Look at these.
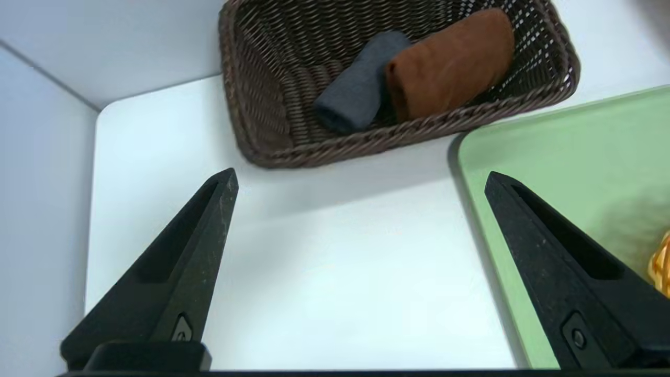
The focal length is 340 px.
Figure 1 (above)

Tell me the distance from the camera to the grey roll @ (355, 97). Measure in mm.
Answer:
335
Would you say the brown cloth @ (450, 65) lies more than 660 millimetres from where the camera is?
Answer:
no
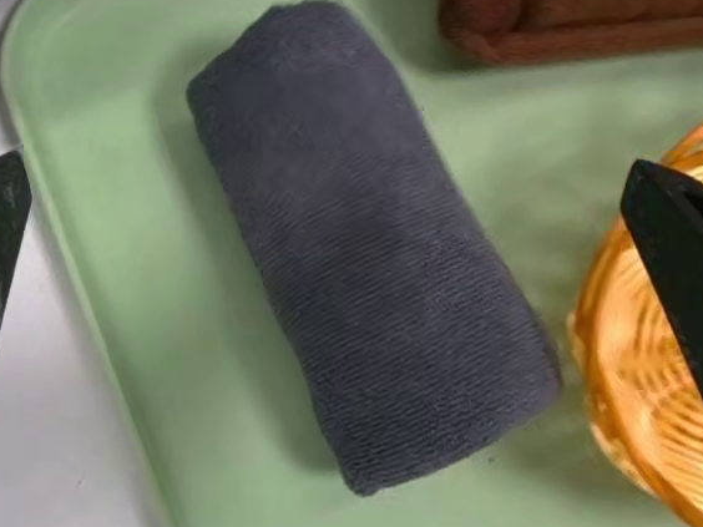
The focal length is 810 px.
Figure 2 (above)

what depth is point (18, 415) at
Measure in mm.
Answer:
220
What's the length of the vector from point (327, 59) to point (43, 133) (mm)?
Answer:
94
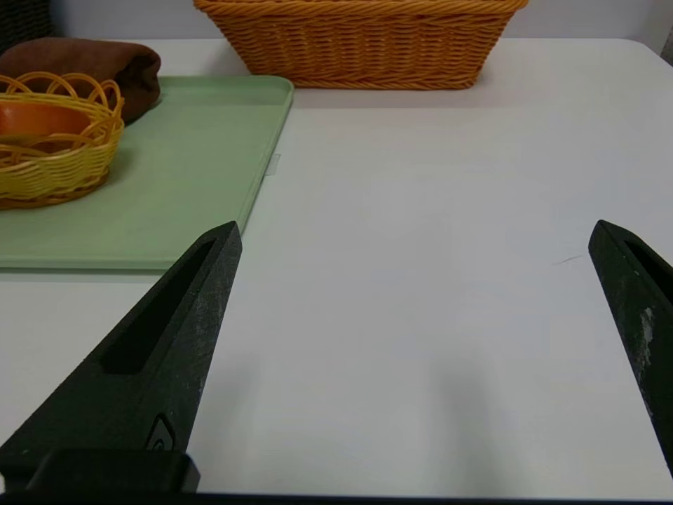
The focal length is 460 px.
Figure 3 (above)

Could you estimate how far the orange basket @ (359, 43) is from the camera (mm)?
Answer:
405
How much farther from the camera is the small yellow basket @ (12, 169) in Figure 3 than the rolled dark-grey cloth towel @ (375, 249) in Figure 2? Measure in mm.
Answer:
98
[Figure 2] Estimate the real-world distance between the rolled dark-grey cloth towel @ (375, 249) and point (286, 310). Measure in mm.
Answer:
28
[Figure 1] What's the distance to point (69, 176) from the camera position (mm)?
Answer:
391
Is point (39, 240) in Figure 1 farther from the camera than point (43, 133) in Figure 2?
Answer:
yes
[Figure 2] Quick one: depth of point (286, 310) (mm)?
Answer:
199
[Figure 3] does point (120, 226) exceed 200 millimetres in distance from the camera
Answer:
yes
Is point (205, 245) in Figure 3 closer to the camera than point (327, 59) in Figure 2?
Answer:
yes
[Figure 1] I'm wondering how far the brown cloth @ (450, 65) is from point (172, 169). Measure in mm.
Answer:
332
